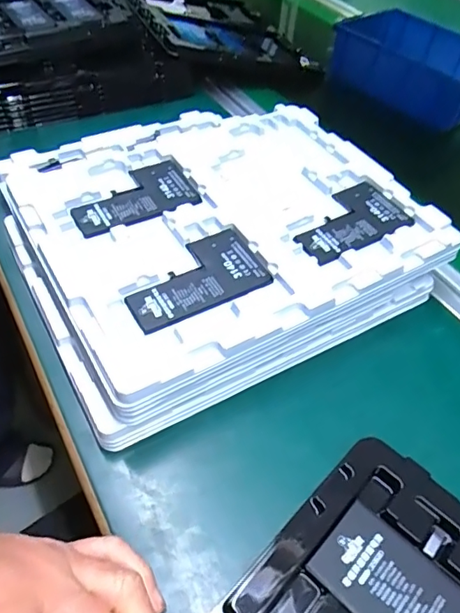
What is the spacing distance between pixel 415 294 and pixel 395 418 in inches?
4.23

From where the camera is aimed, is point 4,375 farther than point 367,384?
Yes

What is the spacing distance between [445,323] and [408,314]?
0.093ft

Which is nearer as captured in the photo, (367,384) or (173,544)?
(173,544)

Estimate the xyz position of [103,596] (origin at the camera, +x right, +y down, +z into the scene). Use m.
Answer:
(-0.057, 0.131, 0.216)

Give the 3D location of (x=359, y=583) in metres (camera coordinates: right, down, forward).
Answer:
(0.067, 0.144, 0.248)

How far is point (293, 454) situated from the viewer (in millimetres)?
300

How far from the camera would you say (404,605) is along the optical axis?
0.243m

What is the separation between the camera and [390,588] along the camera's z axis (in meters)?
0.248

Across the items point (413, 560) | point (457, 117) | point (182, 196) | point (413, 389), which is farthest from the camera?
point (457, 117)

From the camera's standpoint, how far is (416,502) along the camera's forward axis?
0.274 m

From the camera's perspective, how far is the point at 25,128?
52.1 centimetres

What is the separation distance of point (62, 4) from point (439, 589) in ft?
2.343

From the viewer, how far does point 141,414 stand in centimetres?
28.3

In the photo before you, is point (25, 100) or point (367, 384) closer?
point (367, 384)

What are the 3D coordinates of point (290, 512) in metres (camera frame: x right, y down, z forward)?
(0.035, 0.118, 0.275)

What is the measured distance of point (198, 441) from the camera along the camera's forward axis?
0.307 m

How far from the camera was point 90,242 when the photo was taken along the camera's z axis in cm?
34.0

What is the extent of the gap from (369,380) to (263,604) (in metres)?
0.161

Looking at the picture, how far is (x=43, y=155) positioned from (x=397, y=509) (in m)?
0.393

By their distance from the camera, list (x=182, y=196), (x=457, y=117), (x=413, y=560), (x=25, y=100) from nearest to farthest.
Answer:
(x=413, y=560)
(x=182, y=196)
(x=25, y=100)
(x=457, y=117)

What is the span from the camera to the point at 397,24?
669 mm

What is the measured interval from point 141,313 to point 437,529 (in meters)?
0.211
